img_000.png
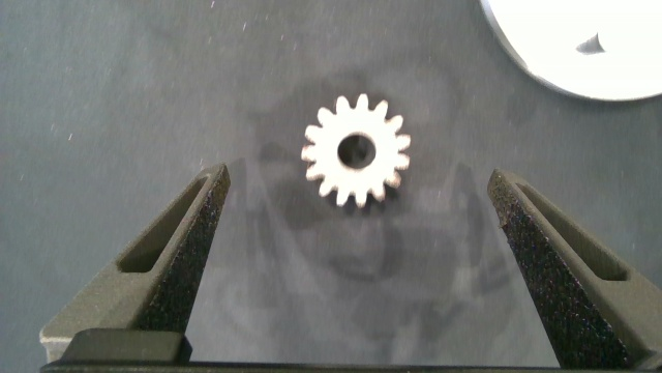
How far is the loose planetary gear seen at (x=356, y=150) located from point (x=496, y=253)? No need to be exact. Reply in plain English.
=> The distance from the loose planetary gear seen at (x=356, y=150) to point (x=496, y=253) is 4 inches.
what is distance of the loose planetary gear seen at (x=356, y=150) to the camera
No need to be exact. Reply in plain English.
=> Relative to the camera, the loose planetary gear seen at (x=356, y=150) sits at a depth of 6 inches.
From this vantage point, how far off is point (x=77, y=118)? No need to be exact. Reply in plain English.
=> The scene depth at point (x=77, y=118) is 6 inches.
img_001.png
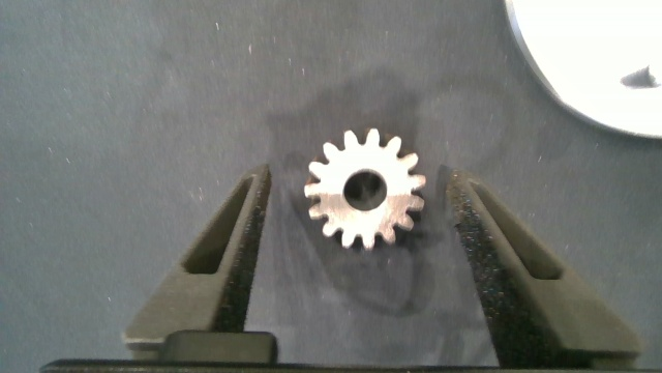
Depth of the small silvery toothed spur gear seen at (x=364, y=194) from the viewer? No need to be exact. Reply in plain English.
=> Seen from the camera, the small silvery toothed spur gear seen at (x=364, y=194) lies at a depth of 5 inches.
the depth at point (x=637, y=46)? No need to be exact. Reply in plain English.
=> Relative to the camera, point (x=637, y=46) sits at a depth of 5 inches.
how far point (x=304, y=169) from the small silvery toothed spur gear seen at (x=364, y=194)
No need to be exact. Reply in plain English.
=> The 3D distance between point (x=304, y=169) and the small silvery toothed spur gear seen at (x=364, y=194) comes to 1 inch.
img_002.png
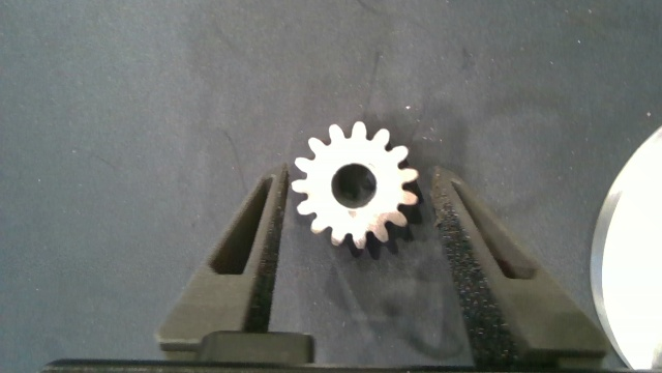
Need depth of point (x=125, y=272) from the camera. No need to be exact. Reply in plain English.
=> The estimated depth of point (x=125, y=272) from the camera is 6 inches.
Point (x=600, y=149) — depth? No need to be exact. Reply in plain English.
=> The scene depth at point (x=600, y=149) is 5 inches.
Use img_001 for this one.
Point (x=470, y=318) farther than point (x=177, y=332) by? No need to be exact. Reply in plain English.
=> Subtracting the depth of point (x=177, y=332) from that of point (x=470, y=318) gives 4 inches.
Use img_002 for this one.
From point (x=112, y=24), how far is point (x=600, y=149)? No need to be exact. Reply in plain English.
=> Point (x=600, y=149) lies at a distance from point (x=112, y=24) of about 8 inches.
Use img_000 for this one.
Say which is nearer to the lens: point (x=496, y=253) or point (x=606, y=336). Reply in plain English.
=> Between point (x=606, y=336) and point (x=496, y=253), the nearer to the camera turns out to be point (x=606, y=336).
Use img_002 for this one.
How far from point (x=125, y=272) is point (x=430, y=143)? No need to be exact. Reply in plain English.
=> The distance separating point (x=430, y=143) and point (x=125, y=272) is roughly 6 inches.
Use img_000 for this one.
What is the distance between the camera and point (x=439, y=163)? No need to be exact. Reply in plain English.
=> The camera is separated from point (x=439, y=163) by 6 inches.
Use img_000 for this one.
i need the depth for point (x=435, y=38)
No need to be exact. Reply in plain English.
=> The distance from the camera to point (x=435, y=38) is 6 inches.
